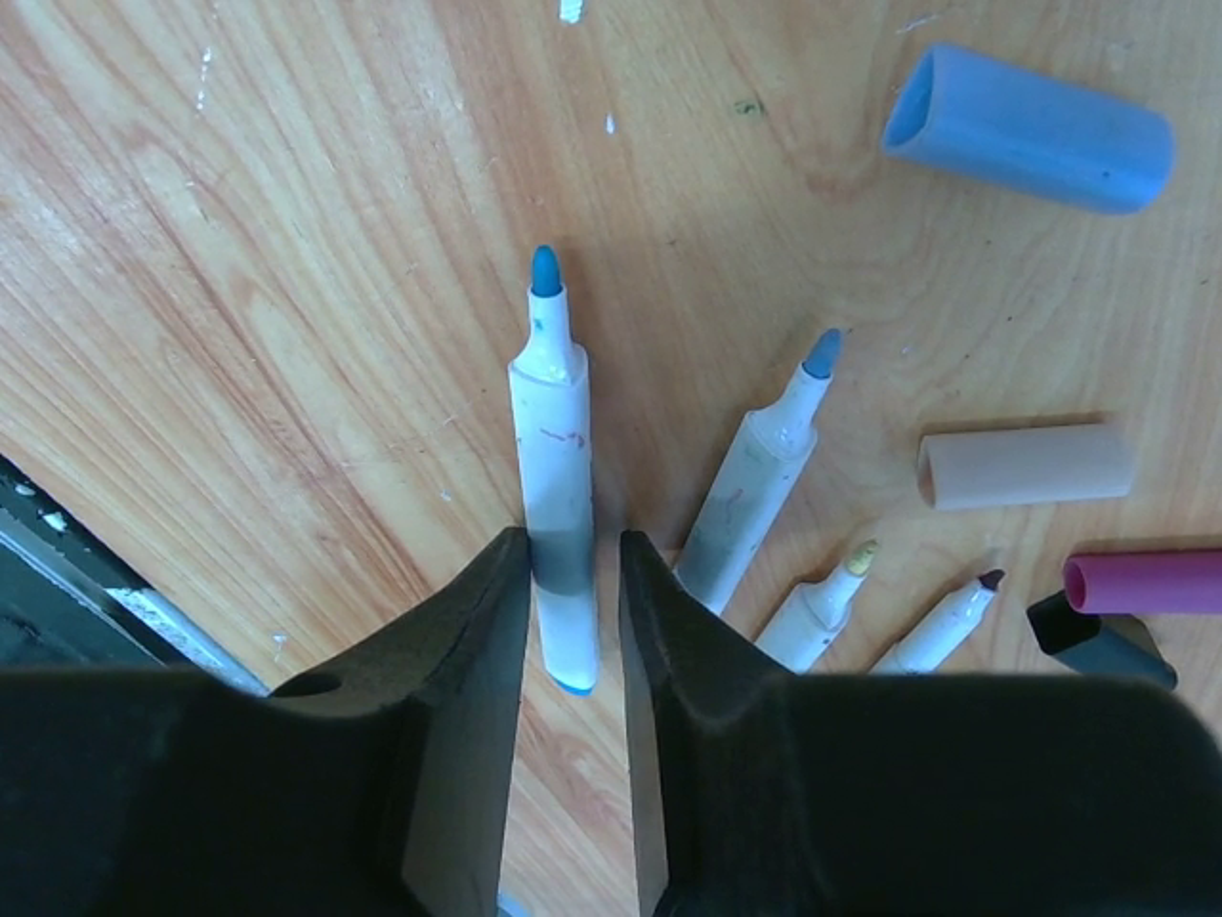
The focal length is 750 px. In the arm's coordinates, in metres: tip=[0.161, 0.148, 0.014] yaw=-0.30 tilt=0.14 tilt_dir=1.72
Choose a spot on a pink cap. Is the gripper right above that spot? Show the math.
Pink cap: at (1165, 581)
Where the gripper would land: (573, 551)
Error right in the image ≈ 0.110 m
Error up in the image ≈ 0.007 m (as if seen from straight overhead; perspective puts the point's pixel below the landing spot)
Image right, in the arm's axes = (cos(yaw), sin(yaw)) = (cos(-0.30), sin(-0.30)) = (0.955, -0.296)
Image up, in the arm's axes = (-sin(yaw), cos(yaw)) = (0.296, 0.955)
Move = error right · image right + error up · image up = 0.110 · (0.955, -0.296) + 0.007 · (0.296, 0.955) = (0.107, -0.026) m
New position = tip + move = (0.161, 0.148) + (0.107, -0.026) = (0.268, 0.122) m
Distance to move = √(0.107² + (-0.026)²) = 0.110 m
Lined up (within 0.02 m)? 0.110 ≥ 0.02, so no
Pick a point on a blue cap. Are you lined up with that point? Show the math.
Blue cap: at (974, 115)
Where the gripper would land: (573, 551)
Error right in the image ≈ 0.047 m
Error up in the image ≈ 0.088 m
Image right, in the arm's axes = (cos(yaw), sin(yaw)) = (cos(-0.30), sin(-0.30)) = (0.955, -0.296)
Image up, in the arm's axes = (-sin(yaw), cos(yaw)) = (0.296, 0.955)
Move = error right · image right + error up · image up = 0.047 · (0.955, -0.296) + 0.088 · (0.296, 0.955) = (0.071, 0.070) m
New position = tip + move = (0.161, 0.148) + (0.071, 0.070) = (0.232, 0.218) m
Distance to move = √(0.071² + 0.070²) = 0.100 m
Lined up (within 0.02 m)? 0.100 ≥ 0.02, so no
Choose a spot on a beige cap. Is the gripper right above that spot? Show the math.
Beige cap: at (1045, 463)
Where the gripper would land: (573, 551)
Error right in the image ≈ 0.077 m
Error up in the image ≈ 0.034 m
Image right, in the arm's axes = (cos(yaw), sin(yaw)) = (cos(-0.30), sin(-0.30)) = (0.955, -0.296)
Image up, in the arm's axes = (-sin(yaw), cos(yaw)) = (0.296, 0.955)
Move = error right · image right + error up · image up = 0.077 · (0.955, -0.296) + 0.034 · (0.296, 0.955) = (0.084, 0.010) m
New position = tip + move = (0.161, 0.148) + (0.084, 0.010) = (0.245, 0.158) m
Distance to move = √(0.084² + 0.010²) = 0.085 m
Lined up (within 0.02 m)? 0.085 ≥ 0.02, so no
